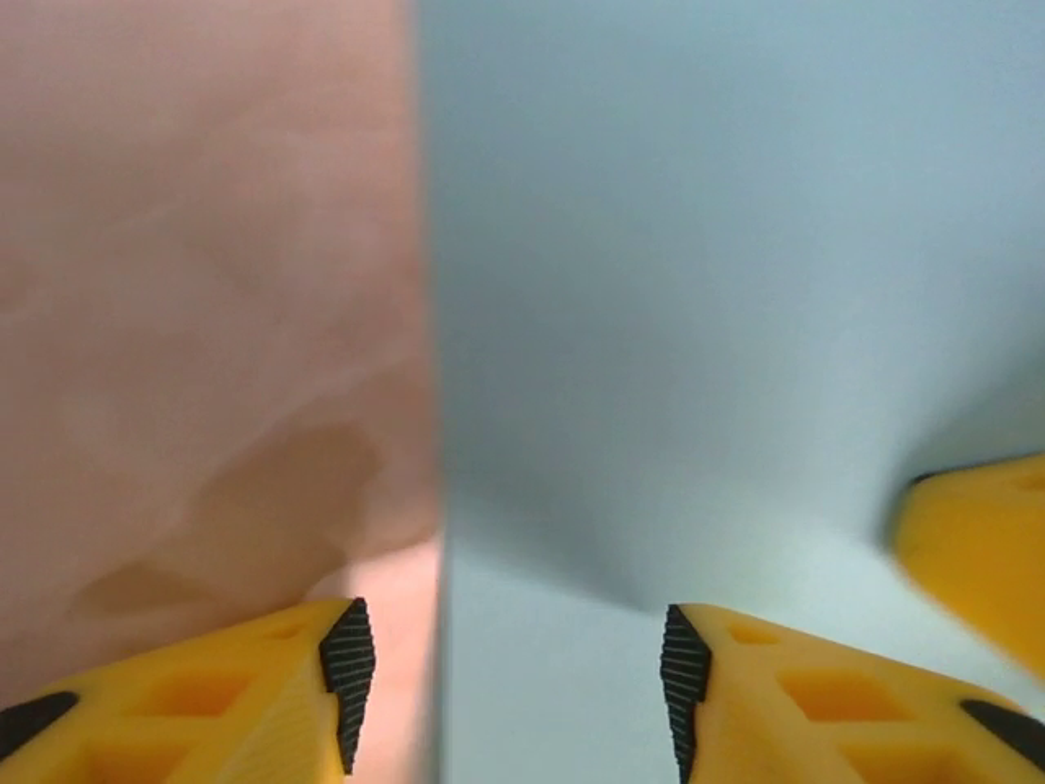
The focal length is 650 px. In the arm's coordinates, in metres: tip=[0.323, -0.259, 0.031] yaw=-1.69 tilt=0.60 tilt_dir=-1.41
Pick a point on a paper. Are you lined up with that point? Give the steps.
Paper: at (702, 293)
Where the gripper would land if it went straight down: (462, 579)
Offset right in the picture ≈ 0.049 m
Offset up in the picture ≈ 0.044 m
Picture right, in the arm's axes = (cos(yaw), sin(yaw)) = (cos(-1.69), sin(-1.69)) = (-0.119, -0.993)
Picture up, in the arm's axes = (-sin(yaw), cos(yaw)) = (0.993, -0.119)
Move = offset right * picture right + offset up * picture up = 0.049 * (-0.119, -0.993) + 0.044 * (0.993, -0.119) = (0.038, -0.054) m
New position = tip + move = (0.323, -0.259) + (0.038, -0.054) = (0.361, -0.313) m
Distance to move = sqrt(0.038^2 + (-0.054)^2) = 0.066 m
Lined up (within 0.02 m)? 0.066 >= 0.02, so no
